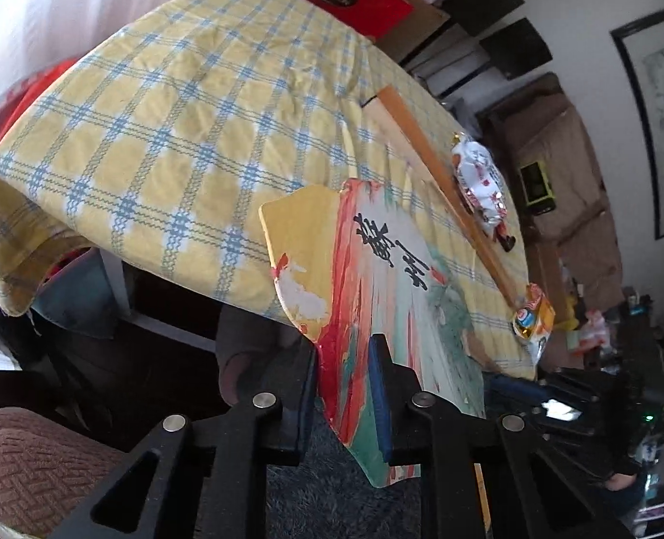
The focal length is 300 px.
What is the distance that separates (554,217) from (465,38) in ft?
2.668

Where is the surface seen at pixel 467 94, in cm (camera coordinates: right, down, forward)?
(56.8, -74.3, 100.2)

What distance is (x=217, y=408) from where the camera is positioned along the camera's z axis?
0.598 m

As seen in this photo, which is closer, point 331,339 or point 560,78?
point 331,339

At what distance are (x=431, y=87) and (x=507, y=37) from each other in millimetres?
402

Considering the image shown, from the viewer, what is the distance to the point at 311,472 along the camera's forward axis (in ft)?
0.610

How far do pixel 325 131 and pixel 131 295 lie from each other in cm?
33.7

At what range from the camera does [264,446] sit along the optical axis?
0.066m

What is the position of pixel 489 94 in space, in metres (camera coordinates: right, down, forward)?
(0.660, -0.746, 0.971)

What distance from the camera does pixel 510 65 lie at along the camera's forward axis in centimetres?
69.7

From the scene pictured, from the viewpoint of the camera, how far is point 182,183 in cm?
13.3

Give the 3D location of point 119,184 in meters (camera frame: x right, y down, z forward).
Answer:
(-0.104, -0.041, 0.113)

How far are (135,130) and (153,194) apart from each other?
4.4 centimetres

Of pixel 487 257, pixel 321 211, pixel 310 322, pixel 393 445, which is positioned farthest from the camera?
pixel 487 257

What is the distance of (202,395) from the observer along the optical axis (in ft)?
1.920

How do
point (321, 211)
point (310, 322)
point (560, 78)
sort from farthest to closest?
point (560, 78)
point (321, 211)
point (310, 322)

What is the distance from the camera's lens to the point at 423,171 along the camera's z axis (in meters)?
0.268

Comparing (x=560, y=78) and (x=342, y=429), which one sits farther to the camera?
(x=560, y=78)

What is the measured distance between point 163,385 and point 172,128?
1.943ft

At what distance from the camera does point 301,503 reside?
16.1cm

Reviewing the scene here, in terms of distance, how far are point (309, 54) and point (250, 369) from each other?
479 millimetres

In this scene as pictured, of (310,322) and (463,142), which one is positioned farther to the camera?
(463,142)

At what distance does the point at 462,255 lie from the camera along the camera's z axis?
277 millimetres
